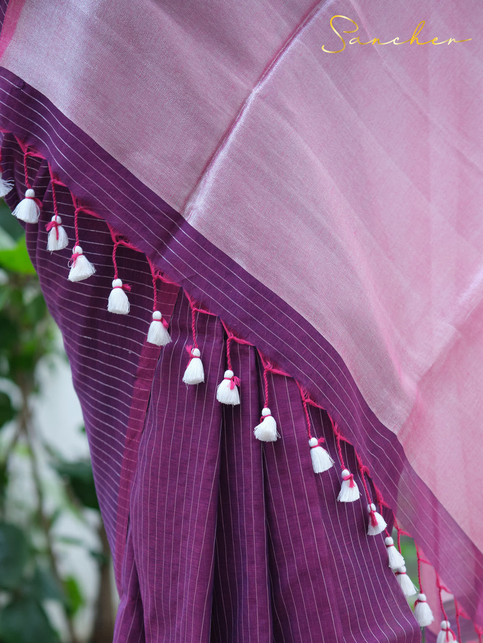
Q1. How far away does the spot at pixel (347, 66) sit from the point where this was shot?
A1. Roughly 55.5cm.

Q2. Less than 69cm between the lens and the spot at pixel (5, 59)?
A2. yes

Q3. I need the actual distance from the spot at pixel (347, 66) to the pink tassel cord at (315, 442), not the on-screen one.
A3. Somewhere around 27.1cm.

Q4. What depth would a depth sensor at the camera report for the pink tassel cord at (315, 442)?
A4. Roughly 52.2cm.

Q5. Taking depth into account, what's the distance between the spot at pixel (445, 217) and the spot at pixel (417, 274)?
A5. Somewhere around 5.0cm.

